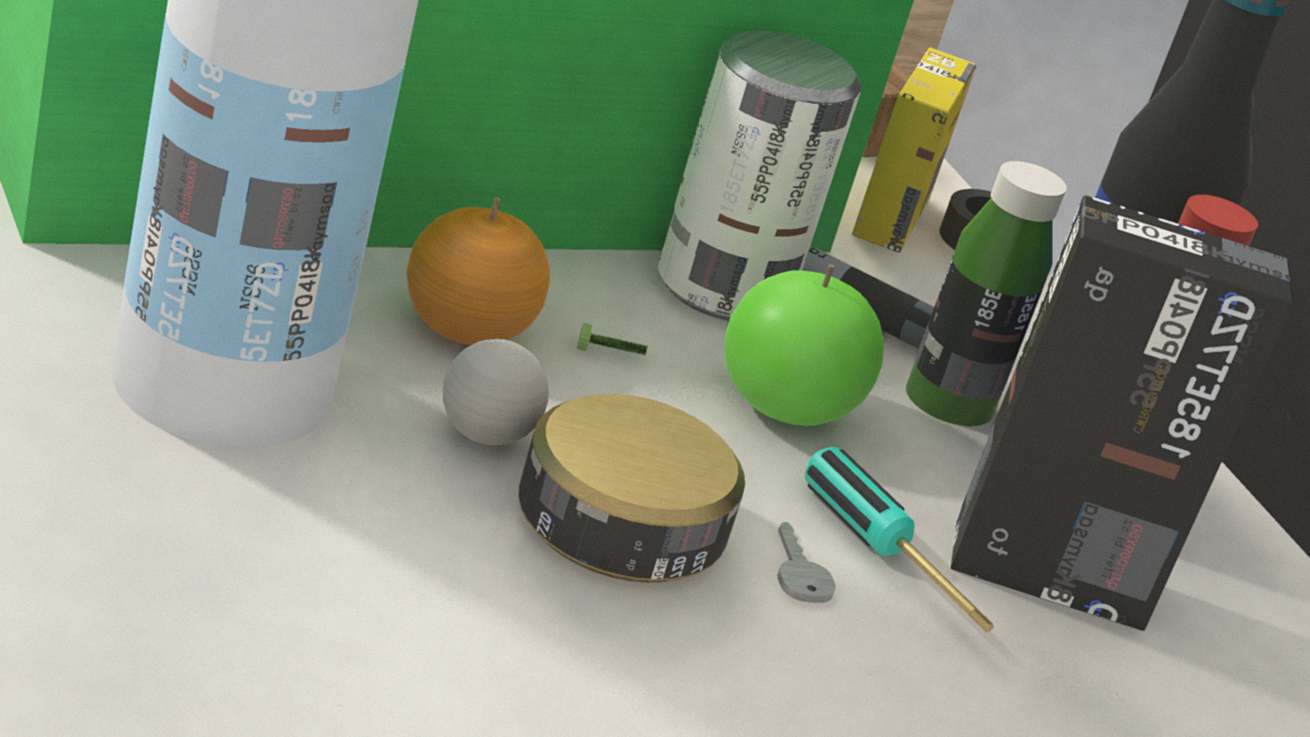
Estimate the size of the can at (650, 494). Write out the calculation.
Physical span ≈ 8.3 cm
Edge pixels: (528, 453), (734, 522)
Span in the image = √((734 - 528)² + (522 - 453)²) = 217 px
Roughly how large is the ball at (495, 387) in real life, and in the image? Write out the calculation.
Physical span ≈ 4.2 cm
Edge pixels: (495, 339), (495, 444)
Span in the image = 444 - 339 = 105 px
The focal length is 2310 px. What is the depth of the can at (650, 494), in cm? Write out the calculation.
Distance = focal length · physical span / span in the image = 2310 · 8.3 / 217 = 88.4 cm
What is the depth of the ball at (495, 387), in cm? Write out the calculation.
Distance = focal length · physical span / span in the image = 2310 · 4.2 / 105 = 92.4 cm
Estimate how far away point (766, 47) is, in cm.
104.0
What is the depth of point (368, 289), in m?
1.01
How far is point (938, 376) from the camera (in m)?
1.04
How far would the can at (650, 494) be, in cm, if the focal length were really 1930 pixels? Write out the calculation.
Distance = focal length · physical span / span in the image = 1930 · 8.3 / 217 = 73.8 cm
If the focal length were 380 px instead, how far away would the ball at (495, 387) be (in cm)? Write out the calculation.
Distance = focal length · physical span / span in the image = 380 · 4.2 / 105 = 15.2 cm
